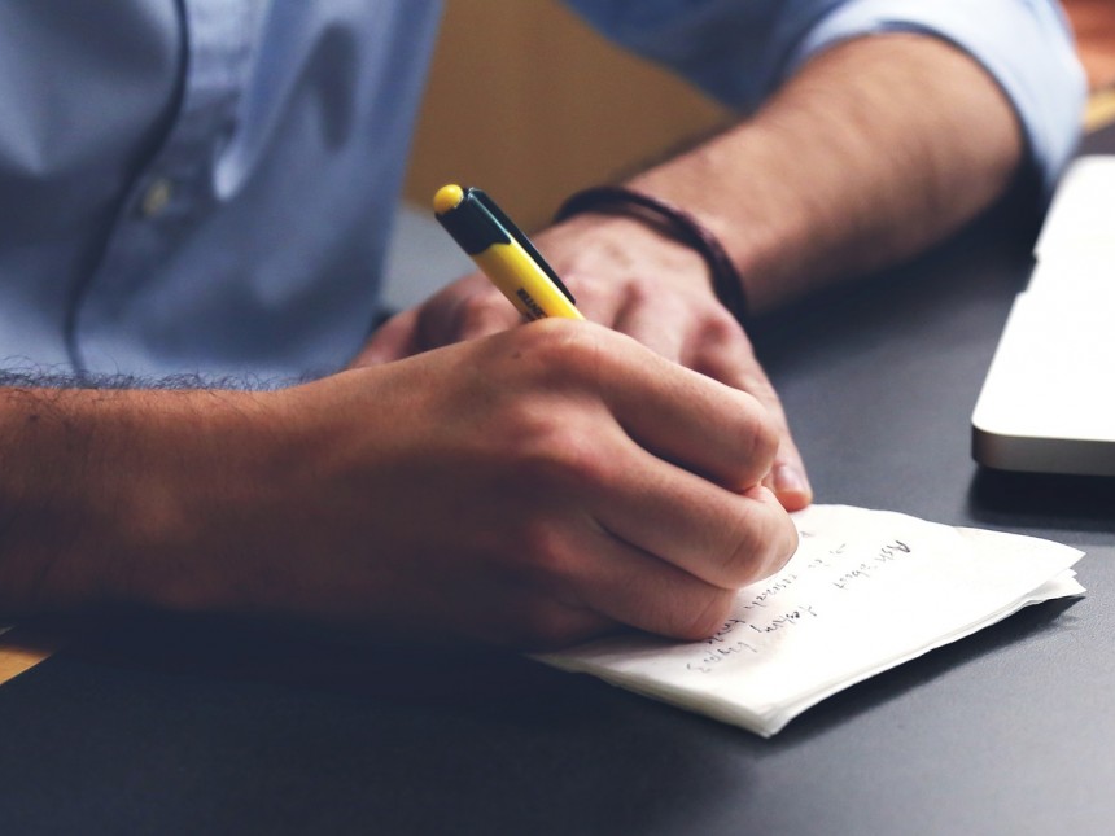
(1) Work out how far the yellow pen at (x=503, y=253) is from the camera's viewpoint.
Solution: 496 mm
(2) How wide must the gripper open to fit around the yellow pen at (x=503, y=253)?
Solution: 12 mm
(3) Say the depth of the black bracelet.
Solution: 663 mm
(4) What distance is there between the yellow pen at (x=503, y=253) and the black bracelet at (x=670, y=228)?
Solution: 173 mm
